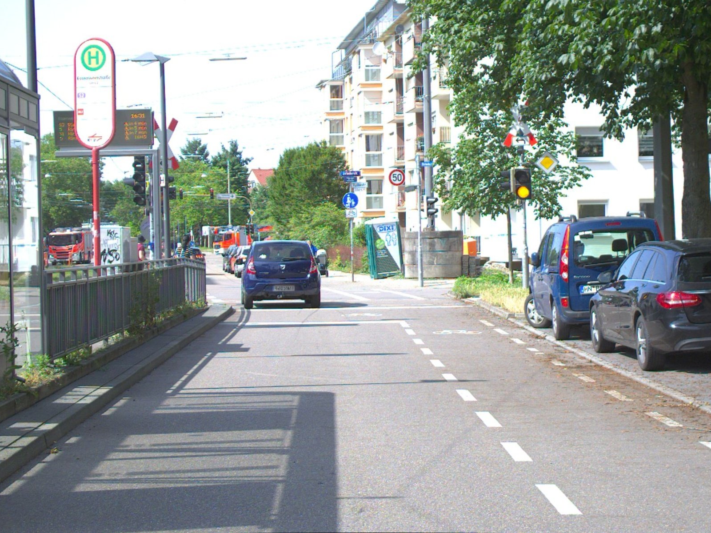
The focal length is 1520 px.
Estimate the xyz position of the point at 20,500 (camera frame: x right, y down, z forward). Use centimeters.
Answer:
(-196, 136, 890)

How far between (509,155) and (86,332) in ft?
85.8

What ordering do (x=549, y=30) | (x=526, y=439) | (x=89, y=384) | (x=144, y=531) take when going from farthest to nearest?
(x=549, y=30) > (x=89, y=384) > (x=526, y=439) > (x=144, y=531)

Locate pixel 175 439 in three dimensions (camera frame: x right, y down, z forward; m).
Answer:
(-1.38, 1.32, 11.70)

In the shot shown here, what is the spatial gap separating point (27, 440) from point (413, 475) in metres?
2.79

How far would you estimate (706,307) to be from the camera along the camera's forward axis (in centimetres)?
1643

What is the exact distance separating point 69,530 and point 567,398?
7718 millimetres

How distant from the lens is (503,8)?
28566mm

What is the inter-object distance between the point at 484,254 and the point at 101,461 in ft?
161

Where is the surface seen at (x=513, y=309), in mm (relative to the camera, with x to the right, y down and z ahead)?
(3111, 838, 29970)

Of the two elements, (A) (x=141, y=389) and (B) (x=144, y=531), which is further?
(A) (x=141, y=389)

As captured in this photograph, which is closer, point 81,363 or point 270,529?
point 270,529

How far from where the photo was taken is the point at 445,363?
19.1 meters

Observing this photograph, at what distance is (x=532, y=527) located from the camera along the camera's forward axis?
26.6ft

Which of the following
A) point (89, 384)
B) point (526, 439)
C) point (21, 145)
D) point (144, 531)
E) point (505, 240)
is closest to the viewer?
point (144, 531)

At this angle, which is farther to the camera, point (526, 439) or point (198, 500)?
point (526, 439)

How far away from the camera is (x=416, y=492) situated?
9.25 meters

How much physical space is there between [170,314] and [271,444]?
11.5 meters

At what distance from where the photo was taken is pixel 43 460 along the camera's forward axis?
34.0 feet

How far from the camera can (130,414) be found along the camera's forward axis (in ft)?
43.6

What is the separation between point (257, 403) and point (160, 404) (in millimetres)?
905

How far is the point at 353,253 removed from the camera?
77837mm

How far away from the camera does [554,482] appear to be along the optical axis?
31.6 feet
